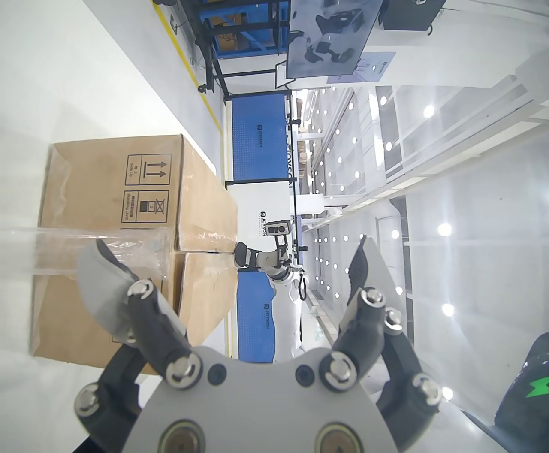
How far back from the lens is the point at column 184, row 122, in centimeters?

195.5 centimeters.

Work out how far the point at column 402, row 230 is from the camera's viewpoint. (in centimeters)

479.7 centimeters.

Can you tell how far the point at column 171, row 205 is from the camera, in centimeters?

19.7 centimeters.

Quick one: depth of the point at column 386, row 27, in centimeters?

234.4 centimeters.

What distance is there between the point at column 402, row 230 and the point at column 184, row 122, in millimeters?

5099 millimeters.

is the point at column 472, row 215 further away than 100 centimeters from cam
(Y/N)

Y.

